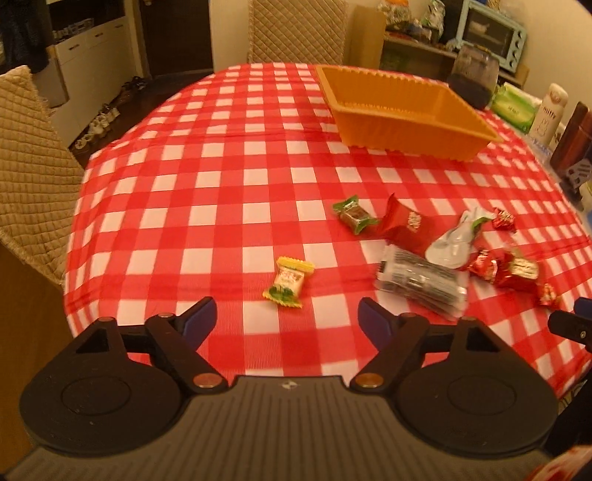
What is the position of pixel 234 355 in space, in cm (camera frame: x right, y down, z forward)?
(-4.0, 9.0, 18.8)

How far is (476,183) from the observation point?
33.2 centimetres

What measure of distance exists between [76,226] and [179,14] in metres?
2.995

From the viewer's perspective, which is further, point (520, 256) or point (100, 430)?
point (520, 256)

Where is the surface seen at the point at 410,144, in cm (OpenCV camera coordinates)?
(16.8, -12.3, 34.0)

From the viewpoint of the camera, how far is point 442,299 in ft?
0.665

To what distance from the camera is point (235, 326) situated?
20.2 centimetres

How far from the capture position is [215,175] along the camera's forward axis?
1.022 feet

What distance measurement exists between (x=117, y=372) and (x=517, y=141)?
0.735m

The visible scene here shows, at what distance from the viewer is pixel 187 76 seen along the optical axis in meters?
2.521

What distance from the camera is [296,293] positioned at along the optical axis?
0.689 ft

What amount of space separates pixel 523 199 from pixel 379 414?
46.0cm

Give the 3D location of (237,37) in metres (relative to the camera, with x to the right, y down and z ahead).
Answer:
(-0.263, -1.007, 1.140)

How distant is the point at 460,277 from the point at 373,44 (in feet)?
3.714

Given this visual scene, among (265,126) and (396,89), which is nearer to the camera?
(265,126)

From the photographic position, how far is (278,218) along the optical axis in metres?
0.273

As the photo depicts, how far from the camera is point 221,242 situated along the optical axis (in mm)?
251

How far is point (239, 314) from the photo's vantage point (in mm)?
208

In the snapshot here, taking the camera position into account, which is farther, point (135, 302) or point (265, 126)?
point (265, 126)

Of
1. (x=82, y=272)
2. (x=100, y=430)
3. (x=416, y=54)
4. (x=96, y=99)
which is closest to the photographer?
(x=100, y=430)

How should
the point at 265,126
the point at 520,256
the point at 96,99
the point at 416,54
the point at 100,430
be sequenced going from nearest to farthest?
the point at 100,430, the point at 520,256, the point at 265,126, the point at 416,54, the point at 96,99

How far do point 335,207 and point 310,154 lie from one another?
0.104m

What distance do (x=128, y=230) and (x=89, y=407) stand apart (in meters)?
0.253
